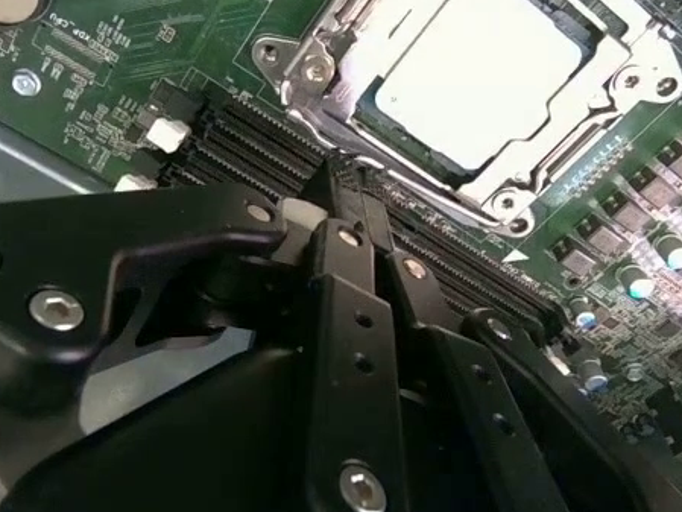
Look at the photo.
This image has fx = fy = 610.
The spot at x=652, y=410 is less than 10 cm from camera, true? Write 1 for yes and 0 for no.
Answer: 0
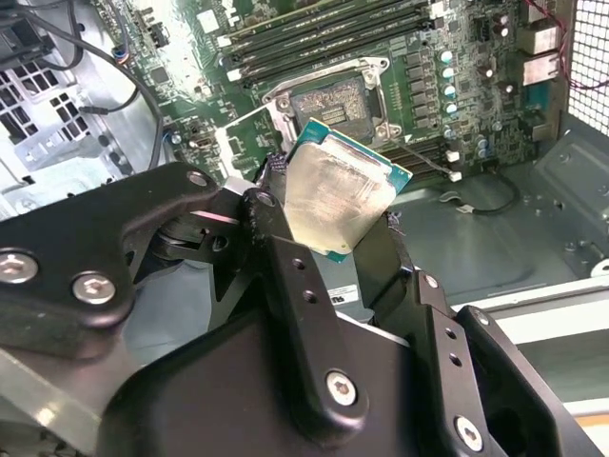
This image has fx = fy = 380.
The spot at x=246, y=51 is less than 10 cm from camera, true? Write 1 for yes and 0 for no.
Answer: 0
